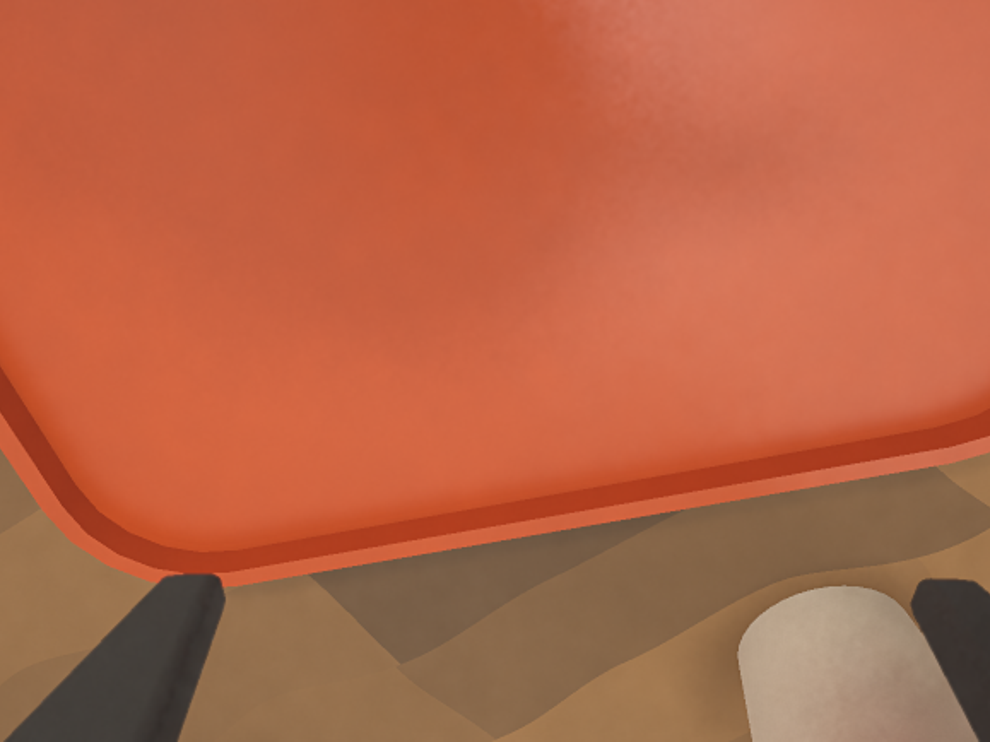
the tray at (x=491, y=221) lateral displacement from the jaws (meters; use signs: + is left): +0.011
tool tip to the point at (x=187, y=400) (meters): 0.142
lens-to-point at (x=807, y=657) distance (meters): 0.238
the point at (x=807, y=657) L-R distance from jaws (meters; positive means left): -0.081
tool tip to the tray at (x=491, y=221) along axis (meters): 0.103
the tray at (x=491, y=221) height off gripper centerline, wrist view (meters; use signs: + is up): +0.006
